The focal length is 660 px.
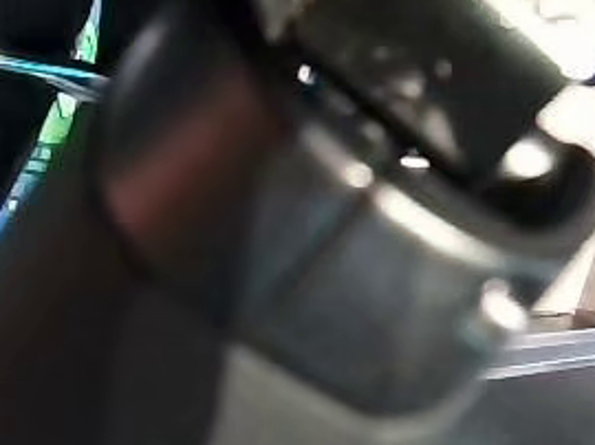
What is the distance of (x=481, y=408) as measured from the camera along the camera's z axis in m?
0.736

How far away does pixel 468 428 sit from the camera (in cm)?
73.7

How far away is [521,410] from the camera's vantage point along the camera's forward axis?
0.783 metres

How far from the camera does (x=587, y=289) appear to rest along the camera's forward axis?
104.2 cm
